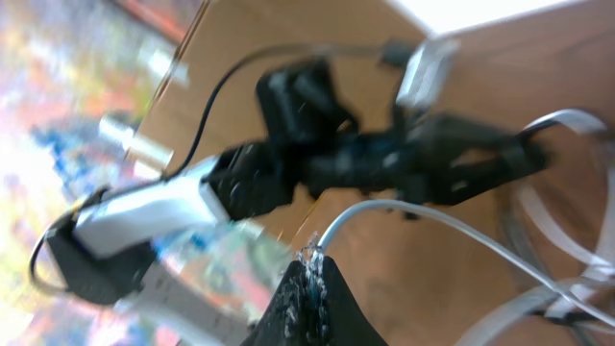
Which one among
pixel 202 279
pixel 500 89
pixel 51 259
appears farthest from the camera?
pixel 202 279

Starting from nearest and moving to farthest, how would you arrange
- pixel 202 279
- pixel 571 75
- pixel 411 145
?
1. pixel 411 145
2. pixel 571 75
3. pixel 202 279

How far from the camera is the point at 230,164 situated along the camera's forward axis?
290 millimetres

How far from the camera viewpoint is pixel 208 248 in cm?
107.9

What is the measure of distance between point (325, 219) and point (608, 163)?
662mm

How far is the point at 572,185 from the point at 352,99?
2.234ft

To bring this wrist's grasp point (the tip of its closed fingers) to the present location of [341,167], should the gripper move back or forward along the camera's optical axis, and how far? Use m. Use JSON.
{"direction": "forward", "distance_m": 0.179}

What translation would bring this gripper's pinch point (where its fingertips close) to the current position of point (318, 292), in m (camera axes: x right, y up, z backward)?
(0.003, 0.007, 0.025)

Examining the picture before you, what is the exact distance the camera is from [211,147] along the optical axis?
973mm

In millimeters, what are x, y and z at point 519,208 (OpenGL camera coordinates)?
(264, -45, -379)

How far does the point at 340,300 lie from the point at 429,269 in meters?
0.443

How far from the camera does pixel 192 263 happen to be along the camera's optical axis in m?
1.088

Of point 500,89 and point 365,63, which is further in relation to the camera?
point 365,63

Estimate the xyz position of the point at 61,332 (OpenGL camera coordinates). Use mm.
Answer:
(-839, -554, -1063)

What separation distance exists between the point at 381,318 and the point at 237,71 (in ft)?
2.440

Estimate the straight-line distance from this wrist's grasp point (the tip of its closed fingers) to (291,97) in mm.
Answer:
189

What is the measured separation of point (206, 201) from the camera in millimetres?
293

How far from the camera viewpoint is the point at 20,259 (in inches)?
39.23

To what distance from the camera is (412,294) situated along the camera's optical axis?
18.01 inches

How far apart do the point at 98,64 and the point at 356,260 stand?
88.0 cm

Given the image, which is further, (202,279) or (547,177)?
(202,279)

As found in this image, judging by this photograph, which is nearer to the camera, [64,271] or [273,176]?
[273,176]

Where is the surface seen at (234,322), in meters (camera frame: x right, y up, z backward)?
(-0.114, -0.248, -0.509)

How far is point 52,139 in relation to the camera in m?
0.919

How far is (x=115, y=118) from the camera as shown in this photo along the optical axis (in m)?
0.921

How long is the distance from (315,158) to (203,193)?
4.30 inches

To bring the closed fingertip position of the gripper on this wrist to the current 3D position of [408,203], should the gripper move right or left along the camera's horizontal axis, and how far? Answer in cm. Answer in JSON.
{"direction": "right", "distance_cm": 8.3}
